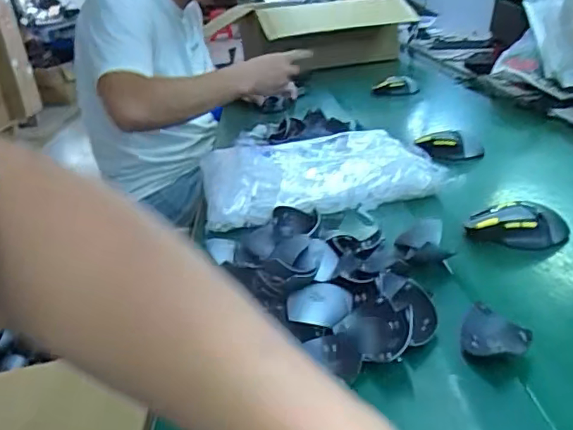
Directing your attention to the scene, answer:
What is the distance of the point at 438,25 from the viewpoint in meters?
2.263

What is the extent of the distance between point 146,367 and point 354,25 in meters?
1.549

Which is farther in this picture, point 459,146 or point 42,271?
point 459,146

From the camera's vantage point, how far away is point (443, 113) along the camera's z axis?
145.3 cm

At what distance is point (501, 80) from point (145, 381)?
1.203 m

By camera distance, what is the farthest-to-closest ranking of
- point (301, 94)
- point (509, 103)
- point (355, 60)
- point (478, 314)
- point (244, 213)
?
point (355, 60)
point (301, 94)
point (509, 103)
point (244, 213)
point (478, 314)

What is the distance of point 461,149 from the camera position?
2.993 ft

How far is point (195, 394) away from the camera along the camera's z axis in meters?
0.238

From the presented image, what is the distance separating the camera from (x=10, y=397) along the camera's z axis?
0.692 m

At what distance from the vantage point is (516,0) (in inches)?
49.38

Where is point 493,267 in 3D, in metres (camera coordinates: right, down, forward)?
(0.249, 0.063, 0.656)

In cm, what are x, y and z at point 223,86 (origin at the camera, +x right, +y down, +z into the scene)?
(-13.2, -26.8, 113.7)

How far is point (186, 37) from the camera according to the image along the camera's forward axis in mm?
1407

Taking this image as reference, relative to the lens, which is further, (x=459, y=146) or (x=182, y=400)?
(x=459, y=146)

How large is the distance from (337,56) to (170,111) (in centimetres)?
85.5

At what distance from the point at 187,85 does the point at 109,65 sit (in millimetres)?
218

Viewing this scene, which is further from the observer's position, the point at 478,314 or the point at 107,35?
the point at 107,35

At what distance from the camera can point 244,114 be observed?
139.4 centimetres

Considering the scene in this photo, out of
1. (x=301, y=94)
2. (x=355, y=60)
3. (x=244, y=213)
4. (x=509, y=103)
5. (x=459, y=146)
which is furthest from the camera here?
(x=355, y=60)

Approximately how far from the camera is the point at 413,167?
30.35 inches

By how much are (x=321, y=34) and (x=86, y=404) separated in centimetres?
131.2

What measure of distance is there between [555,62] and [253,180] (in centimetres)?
82.4

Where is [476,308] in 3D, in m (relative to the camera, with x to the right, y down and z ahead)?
(0.169, 0.083, 0.487)
